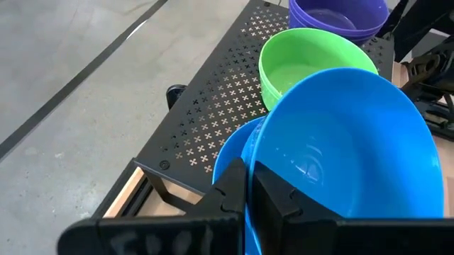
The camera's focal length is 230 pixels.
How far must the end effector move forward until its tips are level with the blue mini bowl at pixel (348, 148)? Around 0.052 m
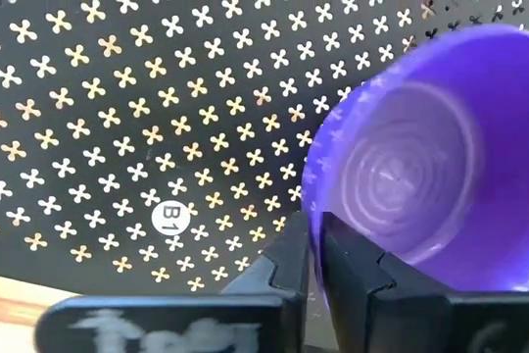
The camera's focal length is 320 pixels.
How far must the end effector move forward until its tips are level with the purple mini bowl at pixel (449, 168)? Around 0.046 m
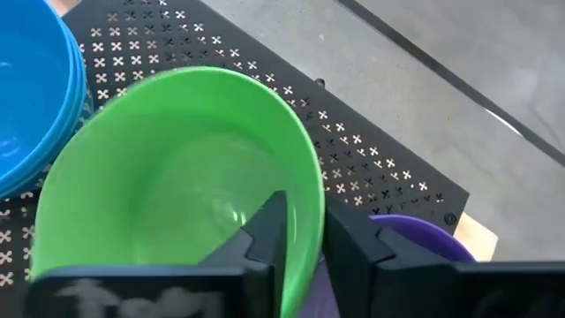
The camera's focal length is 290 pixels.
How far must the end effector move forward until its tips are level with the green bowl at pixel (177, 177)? Around 0.033 m
